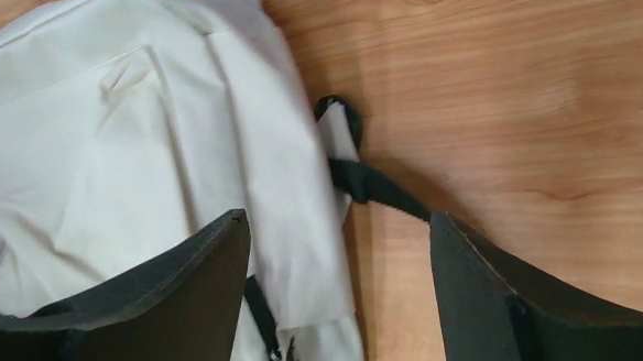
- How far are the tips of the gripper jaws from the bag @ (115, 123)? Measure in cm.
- 18.2 cm
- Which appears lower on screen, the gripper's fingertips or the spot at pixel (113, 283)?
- the spot at pixel (113, 283)
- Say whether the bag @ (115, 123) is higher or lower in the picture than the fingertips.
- higher
